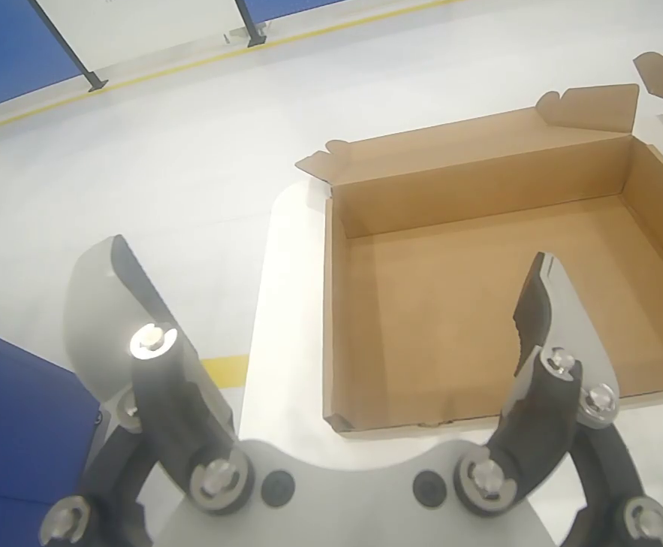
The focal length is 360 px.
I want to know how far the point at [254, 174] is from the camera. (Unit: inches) Approximately 70.7 in.
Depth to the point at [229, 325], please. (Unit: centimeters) That's 135.2 cm.
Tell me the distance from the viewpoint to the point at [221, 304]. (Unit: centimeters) 141.2 cm, roughly.
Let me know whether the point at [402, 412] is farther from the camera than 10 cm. yes
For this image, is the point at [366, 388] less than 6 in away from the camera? no
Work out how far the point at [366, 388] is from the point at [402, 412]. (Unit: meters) ~0.037 m
